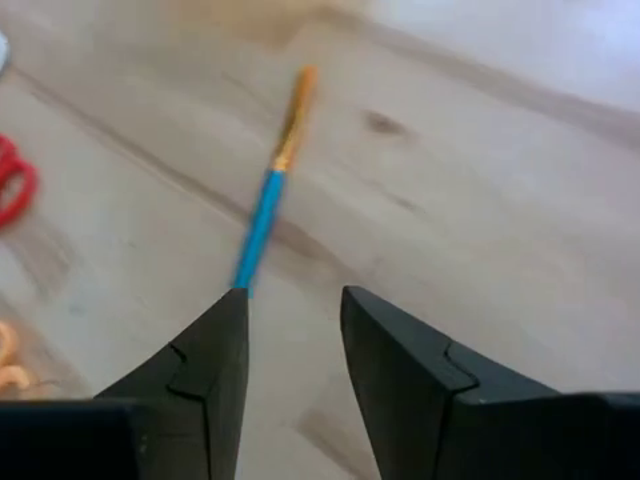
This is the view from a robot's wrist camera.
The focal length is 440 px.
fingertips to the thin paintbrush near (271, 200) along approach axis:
9.3 cm
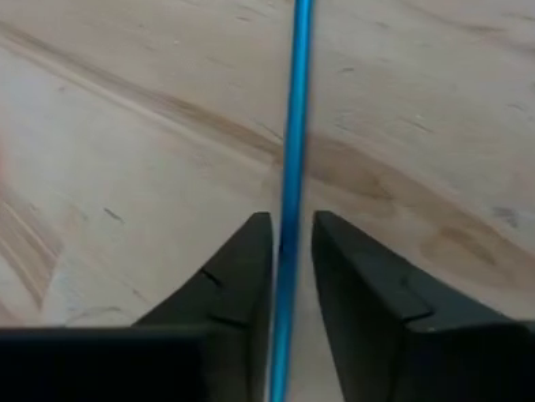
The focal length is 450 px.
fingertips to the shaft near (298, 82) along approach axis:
1.7 cm
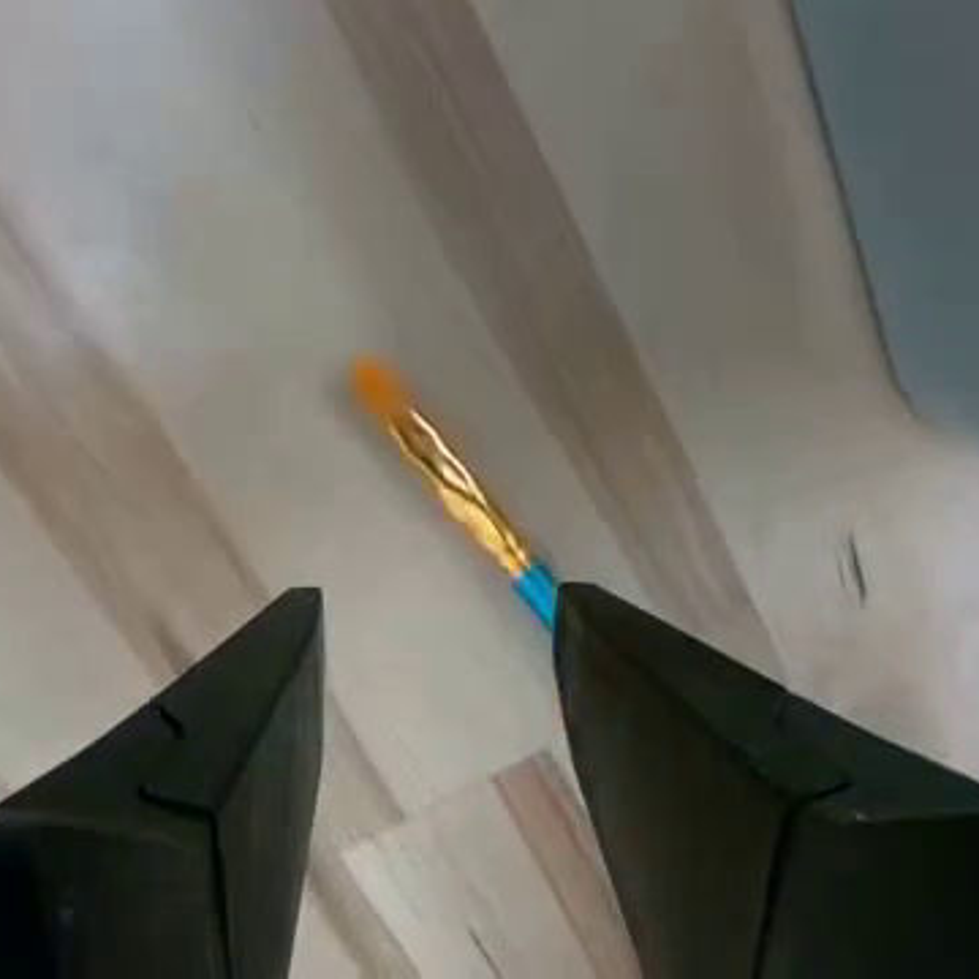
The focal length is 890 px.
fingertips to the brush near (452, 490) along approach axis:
4.1 cm
